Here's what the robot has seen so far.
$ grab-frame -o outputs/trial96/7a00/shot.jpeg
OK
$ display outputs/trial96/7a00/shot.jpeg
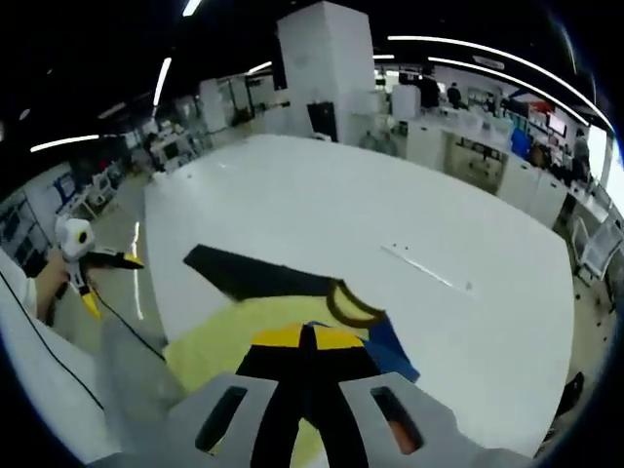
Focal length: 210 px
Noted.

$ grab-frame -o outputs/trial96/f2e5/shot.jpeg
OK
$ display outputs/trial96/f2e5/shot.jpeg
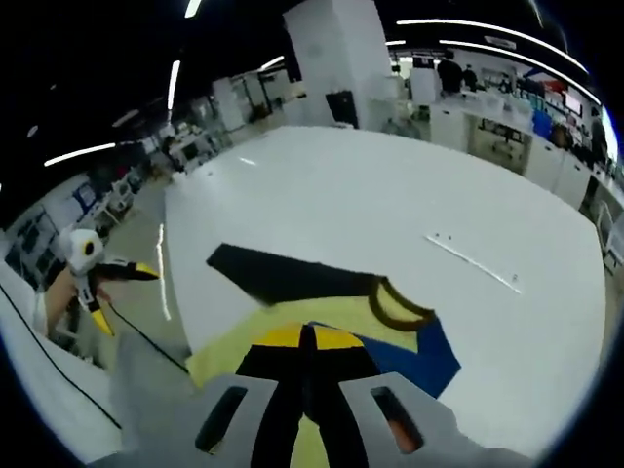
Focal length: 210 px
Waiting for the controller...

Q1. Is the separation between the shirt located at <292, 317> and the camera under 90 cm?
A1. yep

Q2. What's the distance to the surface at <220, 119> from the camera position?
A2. 460.9 cm

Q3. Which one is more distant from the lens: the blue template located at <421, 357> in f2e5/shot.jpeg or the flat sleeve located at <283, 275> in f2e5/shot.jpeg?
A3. the flat sleeve

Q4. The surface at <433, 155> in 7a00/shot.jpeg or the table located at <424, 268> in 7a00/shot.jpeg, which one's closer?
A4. the table located at <424, 268> in 7a00/shot.jpeg

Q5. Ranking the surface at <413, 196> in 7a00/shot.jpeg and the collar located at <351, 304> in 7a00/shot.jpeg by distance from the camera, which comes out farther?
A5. the surface at <413, 196> in 7a00/shot.jpeg

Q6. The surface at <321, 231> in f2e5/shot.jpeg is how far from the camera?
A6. 53.5 cm

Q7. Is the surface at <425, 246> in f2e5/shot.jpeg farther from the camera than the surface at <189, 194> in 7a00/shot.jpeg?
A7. nope

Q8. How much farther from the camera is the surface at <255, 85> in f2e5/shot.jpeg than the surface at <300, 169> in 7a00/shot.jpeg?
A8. 352.1 cm

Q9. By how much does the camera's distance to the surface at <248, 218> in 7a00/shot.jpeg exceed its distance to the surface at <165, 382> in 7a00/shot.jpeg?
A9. 41.5 cm

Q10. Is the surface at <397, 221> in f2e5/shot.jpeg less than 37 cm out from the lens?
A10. nope

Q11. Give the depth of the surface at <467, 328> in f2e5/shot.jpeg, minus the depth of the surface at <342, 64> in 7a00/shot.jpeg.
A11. -178.6 cm

